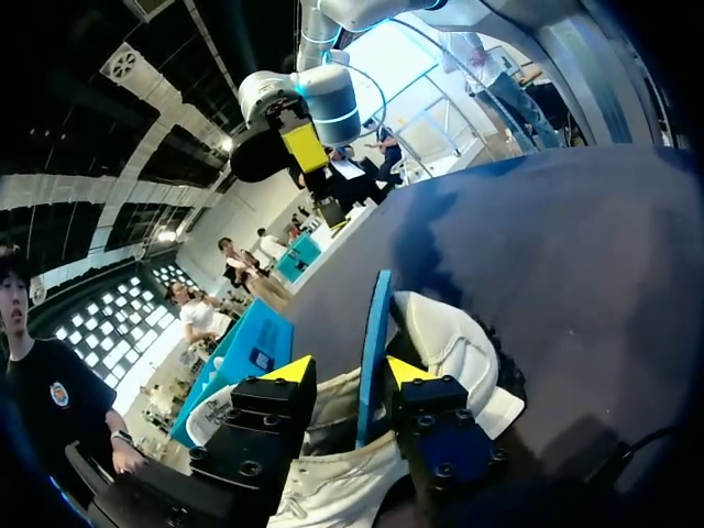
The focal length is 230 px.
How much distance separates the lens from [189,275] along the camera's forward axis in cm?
698.1

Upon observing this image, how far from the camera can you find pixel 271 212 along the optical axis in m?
6.77

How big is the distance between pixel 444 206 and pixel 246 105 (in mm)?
425

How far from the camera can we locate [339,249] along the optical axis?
0.97 m

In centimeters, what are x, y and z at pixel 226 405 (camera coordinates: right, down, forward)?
(-8.3, 9.1, 11.9)

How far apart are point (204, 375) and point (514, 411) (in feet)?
2.40

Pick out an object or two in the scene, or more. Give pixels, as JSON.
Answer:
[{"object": "blue insole", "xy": [374, 319]}]

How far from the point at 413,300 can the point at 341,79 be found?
391 millimetres

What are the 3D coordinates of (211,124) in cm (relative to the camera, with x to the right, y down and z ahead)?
(-390.8, -407.5, 475.5)

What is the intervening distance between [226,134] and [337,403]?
8.01 m

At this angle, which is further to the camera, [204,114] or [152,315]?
[152,315]

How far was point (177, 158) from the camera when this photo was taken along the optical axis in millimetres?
4804

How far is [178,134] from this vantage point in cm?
415.4

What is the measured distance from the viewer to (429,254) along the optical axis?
0.38 metres

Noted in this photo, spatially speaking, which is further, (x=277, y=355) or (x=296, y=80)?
(x=277, y=355)

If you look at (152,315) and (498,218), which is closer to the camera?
(498,218)

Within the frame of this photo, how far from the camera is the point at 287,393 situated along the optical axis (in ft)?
0.24

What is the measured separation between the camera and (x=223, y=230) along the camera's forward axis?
6828 mm
